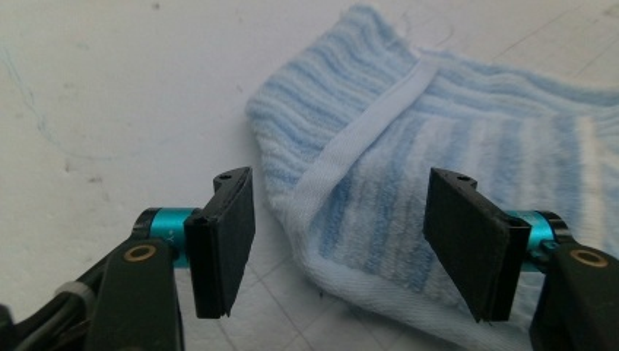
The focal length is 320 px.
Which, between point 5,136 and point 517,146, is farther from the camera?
point 517,146

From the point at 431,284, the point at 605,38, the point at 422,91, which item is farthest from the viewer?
the point at 605,38

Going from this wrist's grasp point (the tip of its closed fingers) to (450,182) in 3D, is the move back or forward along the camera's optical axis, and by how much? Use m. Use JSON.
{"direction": "back", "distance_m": 0.023}

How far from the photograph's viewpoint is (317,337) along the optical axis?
0.111 m

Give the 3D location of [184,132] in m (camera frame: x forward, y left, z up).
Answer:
(0.156, 0.062, 0.021)

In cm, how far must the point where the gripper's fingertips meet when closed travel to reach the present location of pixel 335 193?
1.4

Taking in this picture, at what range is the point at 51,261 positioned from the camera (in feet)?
0.374

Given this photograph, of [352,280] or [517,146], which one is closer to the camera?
[352,280]

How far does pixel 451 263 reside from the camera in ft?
0.276

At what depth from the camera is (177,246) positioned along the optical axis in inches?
2.91

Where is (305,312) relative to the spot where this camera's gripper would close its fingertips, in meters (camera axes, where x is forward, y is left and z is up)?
(0.001, 0.011, -0.042)

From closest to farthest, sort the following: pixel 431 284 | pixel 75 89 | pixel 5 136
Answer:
pixel 431 284 < pixel 5 136 < pixel 75 89

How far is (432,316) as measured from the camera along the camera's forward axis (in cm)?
9.6

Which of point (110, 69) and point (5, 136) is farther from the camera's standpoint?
point (110, 69)

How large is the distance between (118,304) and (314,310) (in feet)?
0.254

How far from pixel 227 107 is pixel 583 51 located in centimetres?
28.9

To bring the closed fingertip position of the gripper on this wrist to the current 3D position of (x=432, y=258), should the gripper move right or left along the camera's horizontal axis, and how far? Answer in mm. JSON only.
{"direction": "right", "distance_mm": 31}

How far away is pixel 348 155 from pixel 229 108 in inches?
2.81

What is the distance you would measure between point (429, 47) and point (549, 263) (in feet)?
0.663

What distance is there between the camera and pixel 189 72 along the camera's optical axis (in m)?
0.182

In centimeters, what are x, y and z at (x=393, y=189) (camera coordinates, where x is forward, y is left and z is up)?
(12.9, -3.4, -0.6)

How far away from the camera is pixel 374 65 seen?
0.199m

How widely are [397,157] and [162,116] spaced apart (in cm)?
11.8

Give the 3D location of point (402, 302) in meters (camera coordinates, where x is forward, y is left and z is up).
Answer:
(0.098, -0.029, -0.039)

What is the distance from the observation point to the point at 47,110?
0.153 meters

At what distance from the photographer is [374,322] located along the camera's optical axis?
0.110 metres

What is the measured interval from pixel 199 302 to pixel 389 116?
0.136 m
